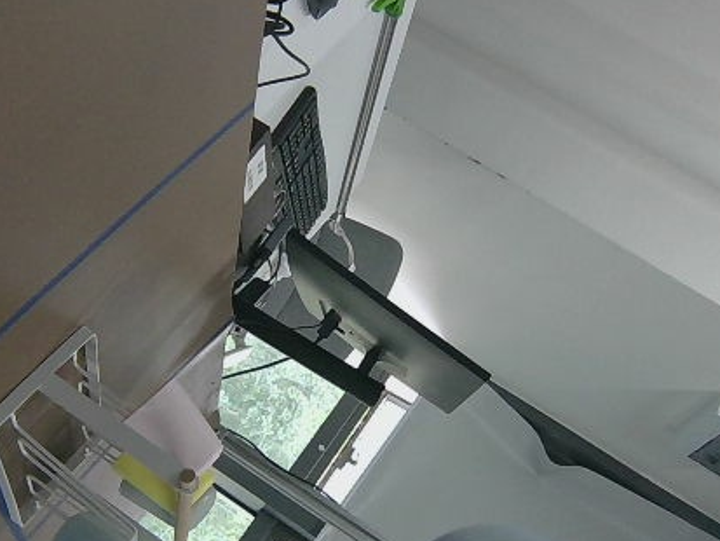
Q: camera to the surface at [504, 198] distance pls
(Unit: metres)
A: 2.44
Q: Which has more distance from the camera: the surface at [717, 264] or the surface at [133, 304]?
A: surface at [717, 264]
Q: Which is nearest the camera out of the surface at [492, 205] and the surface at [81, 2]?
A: surface at [81, 2]
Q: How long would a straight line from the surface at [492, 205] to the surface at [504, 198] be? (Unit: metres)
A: 0.06
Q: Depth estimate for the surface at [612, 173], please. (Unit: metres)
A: 2.47
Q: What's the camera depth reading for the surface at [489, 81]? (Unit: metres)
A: 2.57
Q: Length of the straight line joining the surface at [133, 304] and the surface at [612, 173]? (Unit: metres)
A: 1.95
